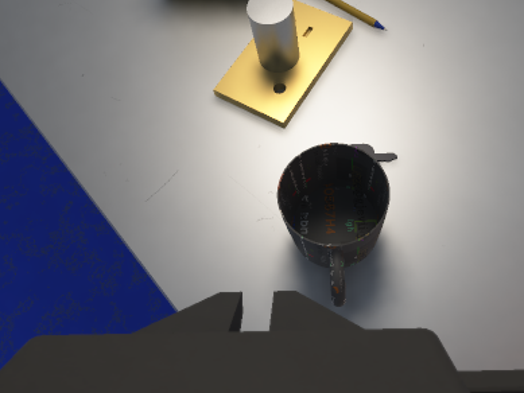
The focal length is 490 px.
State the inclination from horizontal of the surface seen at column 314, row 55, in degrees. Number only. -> 0
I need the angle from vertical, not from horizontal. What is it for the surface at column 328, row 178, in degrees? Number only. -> 3
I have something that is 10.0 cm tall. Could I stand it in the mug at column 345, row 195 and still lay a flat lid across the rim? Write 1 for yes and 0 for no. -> 0
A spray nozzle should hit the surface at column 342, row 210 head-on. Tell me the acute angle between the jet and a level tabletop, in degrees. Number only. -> 90
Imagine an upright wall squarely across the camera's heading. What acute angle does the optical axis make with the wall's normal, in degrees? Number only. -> 65
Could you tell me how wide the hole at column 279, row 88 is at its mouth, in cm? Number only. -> 1.2
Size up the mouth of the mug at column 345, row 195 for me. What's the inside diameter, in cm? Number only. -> 7.6
